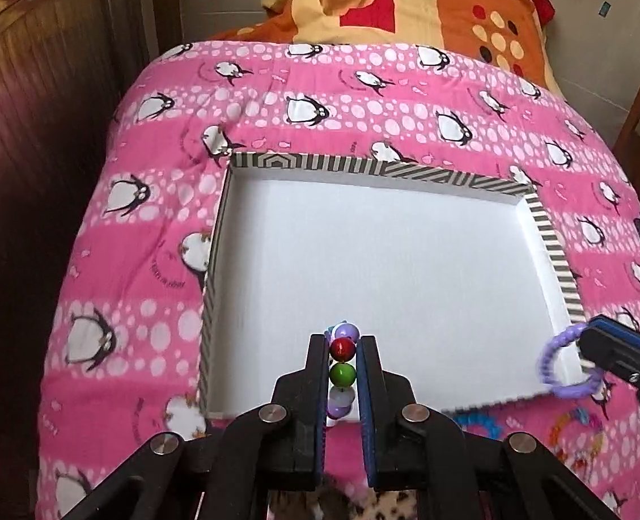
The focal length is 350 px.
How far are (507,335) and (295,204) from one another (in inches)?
9.08

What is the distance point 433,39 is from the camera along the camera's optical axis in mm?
459

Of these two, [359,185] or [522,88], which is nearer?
[359,185]

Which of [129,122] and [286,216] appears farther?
[129,122]

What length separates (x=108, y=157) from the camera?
0.331 meters

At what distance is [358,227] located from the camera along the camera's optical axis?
31.8 centimetres

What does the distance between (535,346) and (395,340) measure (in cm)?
14.5

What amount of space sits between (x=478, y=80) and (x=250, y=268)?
0.446 metres

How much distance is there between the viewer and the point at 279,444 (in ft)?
0.227

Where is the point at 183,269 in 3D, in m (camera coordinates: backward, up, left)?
(-0.272, -0.008, 0.112)

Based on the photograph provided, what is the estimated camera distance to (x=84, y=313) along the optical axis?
23.9 centimetres

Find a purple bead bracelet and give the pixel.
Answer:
[566, 362]

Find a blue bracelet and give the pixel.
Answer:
(483,424)

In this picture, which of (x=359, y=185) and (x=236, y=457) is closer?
(x=236, y=457)

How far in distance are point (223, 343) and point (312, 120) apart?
0.272m

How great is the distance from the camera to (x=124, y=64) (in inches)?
19.77

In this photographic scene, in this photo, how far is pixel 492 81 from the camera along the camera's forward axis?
1.493 feet

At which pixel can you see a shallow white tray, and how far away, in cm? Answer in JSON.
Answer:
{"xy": [384, 189], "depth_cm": 34.4}

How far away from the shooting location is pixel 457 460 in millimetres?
58

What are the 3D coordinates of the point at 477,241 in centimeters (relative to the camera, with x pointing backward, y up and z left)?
(-33.0, 1.9, -16.0)
